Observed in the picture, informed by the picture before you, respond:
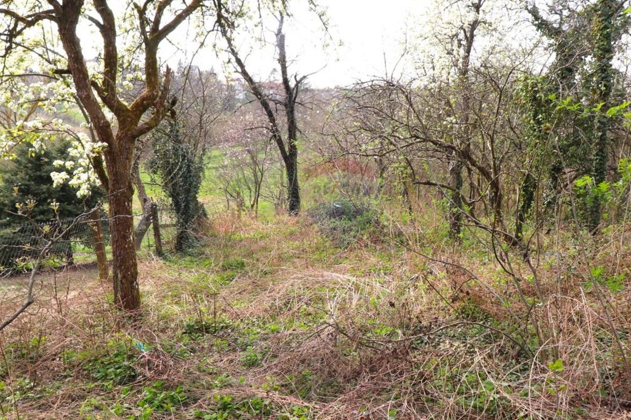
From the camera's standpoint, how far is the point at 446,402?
146 inches

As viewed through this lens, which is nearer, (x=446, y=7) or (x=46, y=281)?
(x=46, y=281)

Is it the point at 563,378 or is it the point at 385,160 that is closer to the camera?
the point at 563,378

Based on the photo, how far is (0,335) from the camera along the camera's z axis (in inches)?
208

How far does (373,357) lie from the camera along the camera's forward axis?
4.51 m

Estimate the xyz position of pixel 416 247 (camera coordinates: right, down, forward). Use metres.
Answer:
(1.56, 0.57, 6.95)

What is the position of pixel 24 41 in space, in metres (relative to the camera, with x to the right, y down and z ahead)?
(-4.25, -2.48, 7.02)

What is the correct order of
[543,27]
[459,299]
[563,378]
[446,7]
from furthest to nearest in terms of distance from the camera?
[446,7] > [543,27] > [459,299] > [563,378]

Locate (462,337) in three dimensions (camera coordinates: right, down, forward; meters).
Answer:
(1.56, 1.34, 4.76)

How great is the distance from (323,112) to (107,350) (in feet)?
35.2

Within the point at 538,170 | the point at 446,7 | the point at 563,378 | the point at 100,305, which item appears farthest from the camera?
the point at 446,7

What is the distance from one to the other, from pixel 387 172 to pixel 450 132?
4418mm

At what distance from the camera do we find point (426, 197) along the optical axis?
11.3 meters

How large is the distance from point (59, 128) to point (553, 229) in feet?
22.5

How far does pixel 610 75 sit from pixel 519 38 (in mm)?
2866

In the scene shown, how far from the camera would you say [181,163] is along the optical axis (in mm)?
11946

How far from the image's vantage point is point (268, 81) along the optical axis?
15845mm

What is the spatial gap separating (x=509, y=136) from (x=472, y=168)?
1.64 m

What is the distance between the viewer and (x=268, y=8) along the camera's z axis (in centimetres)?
689

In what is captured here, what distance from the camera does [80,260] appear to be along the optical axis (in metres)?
11.2

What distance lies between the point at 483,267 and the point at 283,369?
3.26 metres

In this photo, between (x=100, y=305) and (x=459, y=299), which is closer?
(x=459, y=299)

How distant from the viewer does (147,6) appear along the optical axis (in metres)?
6.31
